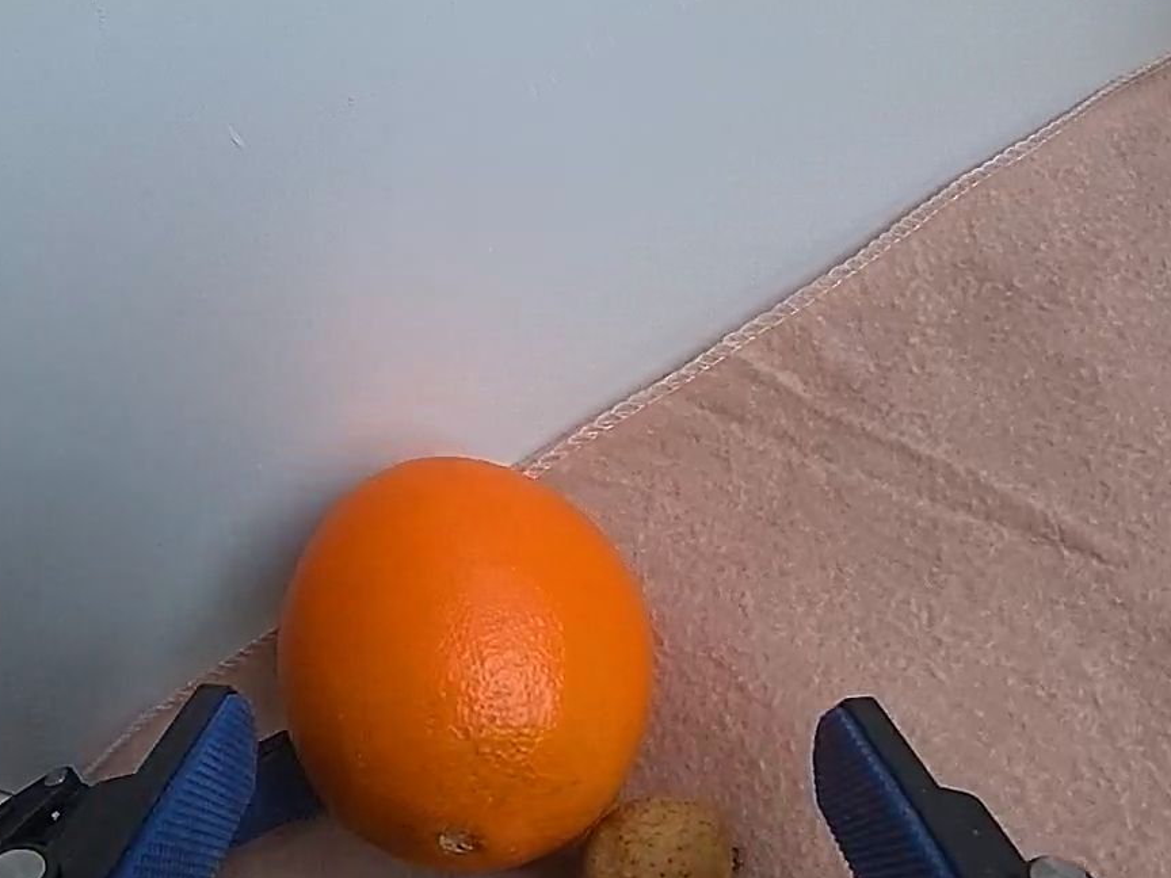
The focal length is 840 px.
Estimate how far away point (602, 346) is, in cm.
16.8
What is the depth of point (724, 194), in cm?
15.1
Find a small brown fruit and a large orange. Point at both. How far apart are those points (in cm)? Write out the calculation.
Small brown fruit: pixel (652, 875), depth ≈ 11.6 cm
Large orange: pixel (466, 663), depth ≈ 11.5 cm
Gap in the image plane ≈ 4.4 cm
Depth gap = 11.6 - 11.5 = 0.1 cm
Total distance = √(gap in the image plane² + depth gap²) = √(4.4² + 0.1²) = 4.4 cm
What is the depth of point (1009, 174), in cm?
16.5
